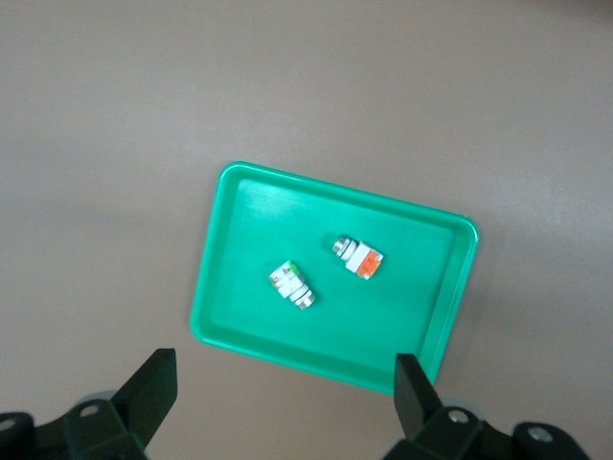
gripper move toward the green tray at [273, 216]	Left: 3.9 cm, up: 5.7 cm and forward: 34.3 cm
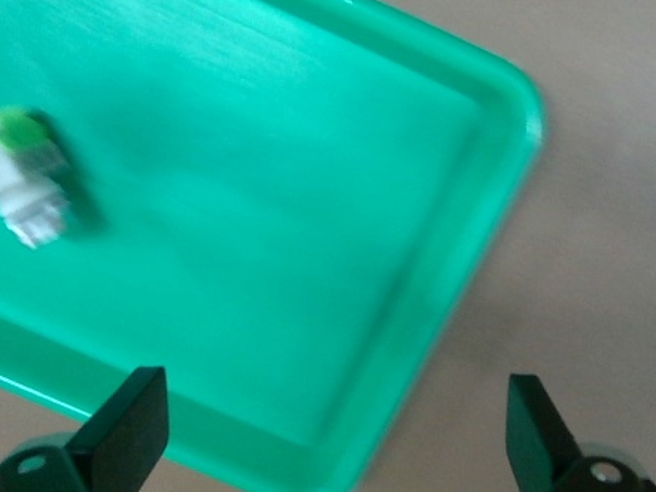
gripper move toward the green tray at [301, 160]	Left: 2.5 cm, up: 6.5 cm and forward: 12.3 cm
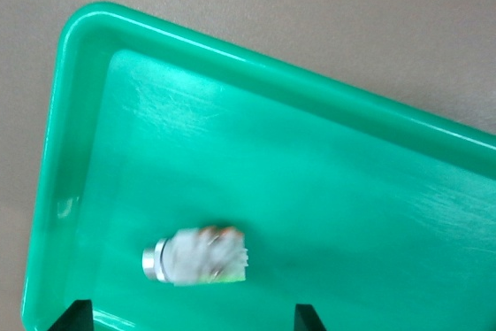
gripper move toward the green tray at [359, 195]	Right: 9.9 cm, up: 5.7 cm and forward: 5.4 cm
